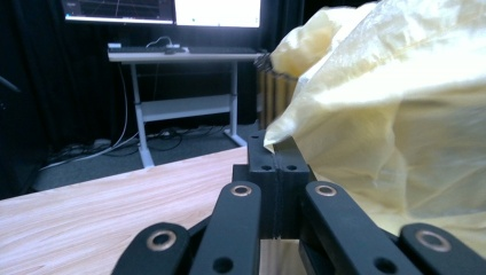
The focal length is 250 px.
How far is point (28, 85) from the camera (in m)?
1.48
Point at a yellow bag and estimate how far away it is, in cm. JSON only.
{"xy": [382, 118], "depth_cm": 10.1}
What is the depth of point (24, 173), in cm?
127.8
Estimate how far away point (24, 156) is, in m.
1.30
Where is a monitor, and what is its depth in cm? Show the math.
Position in the image: (197, 13)
Edge pixels: (175, 13), (259, 13)
Apparent size = 259 - 175 = 84 px
True size ≈ 56.5 cm
Depth = focal length * true size / apparent size = 250 * 56.5 / 84 = 168.2 cm
